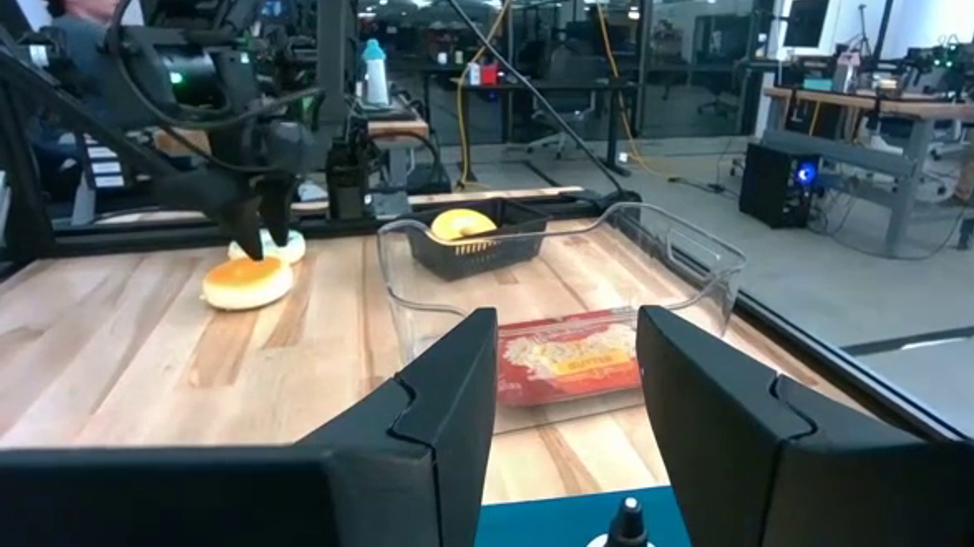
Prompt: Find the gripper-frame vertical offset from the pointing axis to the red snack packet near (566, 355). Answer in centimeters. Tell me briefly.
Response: Move 16.7 cm down.

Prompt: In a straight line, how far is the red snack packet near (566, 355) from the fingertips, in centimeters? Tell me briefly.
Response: Approximately 31.0 cm.

